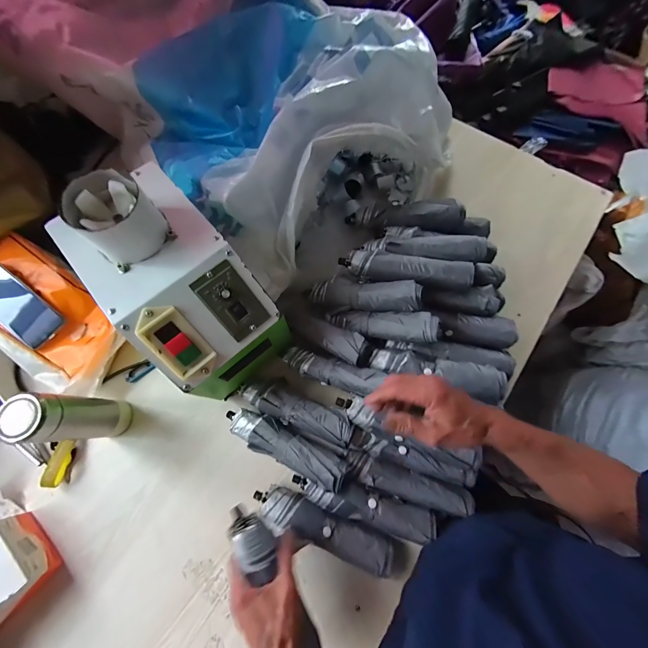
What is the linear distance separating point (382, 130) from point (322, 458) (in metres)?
0.531

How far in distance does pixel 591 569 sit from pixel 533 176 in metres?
0.748

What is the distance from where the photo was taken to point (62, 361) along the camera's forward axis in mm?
536

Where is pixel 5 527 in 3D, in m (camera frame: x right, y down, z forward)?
(-0.492, 0.314, 0.449)

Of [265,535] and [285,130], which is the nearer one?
[265,535]

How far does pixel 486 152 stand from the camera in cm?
72.7

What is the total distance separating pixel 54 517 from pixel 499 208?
3.807ft

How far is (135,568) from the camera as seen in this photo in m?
0.477

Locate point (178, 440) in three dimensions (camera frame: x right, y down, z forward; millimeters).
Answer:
(-271, 218, 543)

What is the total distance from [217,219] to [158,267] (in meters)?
0.144

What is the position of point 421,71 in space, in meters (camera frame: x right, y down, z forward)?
(0.165, -0.425, 0.490)

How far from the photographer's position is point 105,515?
500mm

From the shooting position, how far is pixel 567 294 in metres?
0.767

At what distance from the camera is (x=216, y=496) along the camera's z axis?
522 mm

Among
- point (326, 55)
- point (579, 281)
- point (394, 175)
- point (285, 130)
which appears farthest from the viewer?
point (579, 281)

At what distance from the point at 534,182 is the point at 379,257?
1.539ft

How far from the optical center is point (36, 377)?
0.534 m

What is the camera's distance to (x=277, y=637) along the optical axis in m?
0.327

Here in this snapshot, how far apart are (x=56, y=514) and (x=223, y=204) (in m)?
0.598

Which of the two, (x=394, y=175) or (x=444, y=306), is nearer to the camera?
(x=444, y=306)

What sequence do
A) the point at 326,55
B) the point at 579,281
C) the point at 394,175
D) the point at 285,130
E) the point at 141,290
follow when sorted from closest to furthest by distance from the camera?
the point at 141,290 → the point at 285,130 → the point at 326,55 → the point at 394,175 → the point at 579,281

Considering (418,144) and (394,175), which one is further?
(394,175)

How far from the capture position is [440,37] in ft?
2.551
